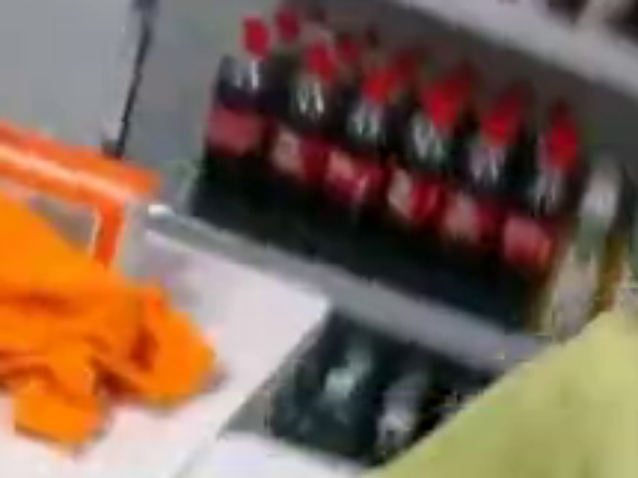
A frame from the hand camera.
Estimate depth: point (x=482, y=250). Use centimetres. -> 114.4cm
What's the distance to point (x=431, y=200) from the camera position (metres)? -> 1.143m
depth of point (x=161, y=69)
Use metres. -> 1.521m
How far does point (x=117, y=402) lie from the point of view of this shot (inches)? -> 26.7in
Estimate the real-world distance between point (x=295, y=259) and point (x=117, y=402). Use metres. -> 0.508m
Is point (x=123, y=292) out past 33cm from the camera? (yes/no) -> Yes
